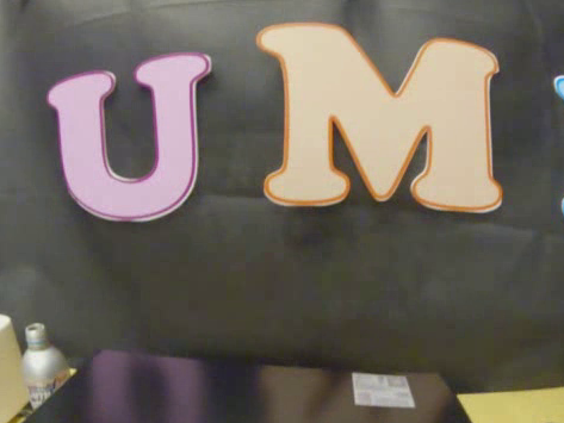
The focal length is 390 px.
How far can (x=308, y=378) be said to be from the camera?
29.0cm

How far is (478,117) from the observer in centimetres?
53.8

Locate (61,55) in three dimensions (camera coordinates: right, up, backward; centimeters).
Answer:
(-37.5, 36.0, -58.6)

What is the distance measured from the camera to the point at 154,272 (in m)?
0.615

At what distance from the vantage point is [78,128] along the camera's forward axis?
1.966 feet

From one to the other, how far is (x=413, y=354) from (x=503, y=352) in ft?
0.588

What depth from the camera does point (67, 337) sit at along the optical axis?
0.638m

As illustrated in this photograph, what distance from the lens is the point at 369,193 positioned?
56.6 cm

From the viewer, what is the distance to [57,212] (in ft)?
2.035

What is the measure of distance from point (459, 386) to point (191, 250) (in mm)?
550

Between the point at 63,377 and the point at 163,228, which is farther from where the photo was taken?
the point at 163,228

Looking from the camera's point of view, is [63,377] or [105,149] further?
[105,149]

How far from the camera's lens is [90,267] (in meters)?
0.625

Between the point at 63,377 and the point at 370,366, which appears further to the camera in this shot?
the point at 370,366

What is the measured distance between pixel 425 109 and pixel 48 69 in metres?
0.635

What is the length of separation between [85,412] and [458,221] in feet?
1.815

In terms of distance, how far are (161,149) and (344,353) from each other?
47.9 centimetres

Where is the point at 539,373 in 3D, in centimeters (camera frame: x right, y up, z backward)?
(51.7, -31.0, -57.9)

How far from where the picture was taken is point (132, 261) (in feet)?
2.025

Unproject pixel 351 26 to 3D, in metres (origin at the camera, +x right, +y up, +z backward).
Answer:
(0.113, 0.338, -0.542)

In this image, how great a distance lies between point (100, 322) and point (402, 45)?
745 millimetres
